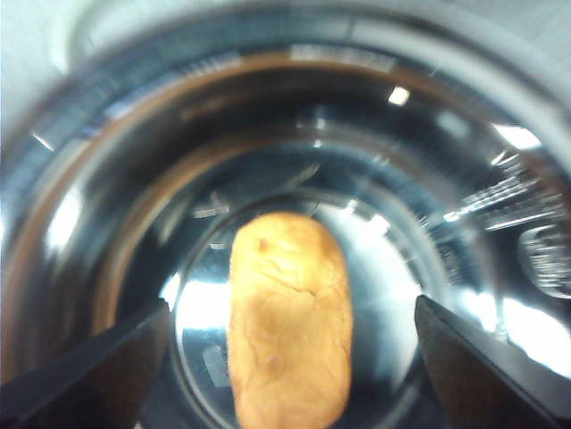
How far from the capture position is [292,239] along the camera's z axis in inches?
6.31

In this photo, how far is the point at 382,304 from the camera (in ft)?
0.71

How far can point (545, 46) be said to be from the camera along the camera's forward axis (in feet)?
0.89

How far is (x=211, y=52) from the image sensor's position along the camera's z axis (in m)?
0.14

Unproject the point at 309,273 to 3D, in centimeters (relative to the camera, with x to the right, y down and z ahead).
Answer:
(0.6, 2.3, 15.3)

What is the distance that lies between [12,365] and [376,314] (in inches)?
6.33

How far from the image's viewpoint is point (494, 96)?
13.8 centimetres

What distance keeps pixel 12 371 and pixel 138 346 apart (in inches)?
2.91

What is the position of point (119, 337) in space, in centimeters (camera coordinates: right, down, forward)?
(-4.2, 3.0, 9.7)

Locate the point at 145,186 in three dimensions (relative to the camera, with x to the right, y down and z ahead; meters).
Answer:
(-0.066, -0.012, 0.182)

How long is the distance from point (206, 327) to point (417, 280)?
0.367 ft

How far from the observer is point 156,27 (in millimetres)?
139

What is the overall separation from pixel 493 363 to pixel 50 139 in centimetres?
14.4

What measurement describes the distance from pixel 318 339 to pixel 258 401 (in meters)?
0.03

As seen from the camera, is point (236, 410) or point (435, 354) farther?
point (236, 410)

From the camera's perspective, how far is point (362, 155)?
195 millimetres

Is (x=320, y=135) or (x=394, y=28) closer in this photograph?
(x=394, y=28)

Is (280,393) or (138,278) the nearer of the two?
(280,393)

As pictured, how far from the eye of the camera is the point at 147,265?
203 millimetres

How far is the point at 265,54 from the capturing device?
146mm

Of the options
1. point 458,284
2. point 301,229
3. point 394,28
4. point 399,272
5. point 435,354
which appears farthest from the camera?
point 399,272

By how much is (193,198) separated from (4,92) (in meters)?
0.17

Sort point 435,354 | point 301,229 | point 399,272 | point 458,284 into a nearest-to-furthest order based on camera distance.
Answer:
1. point 435,354
2. point 301,229
3. point 458,284
4. point 399,272
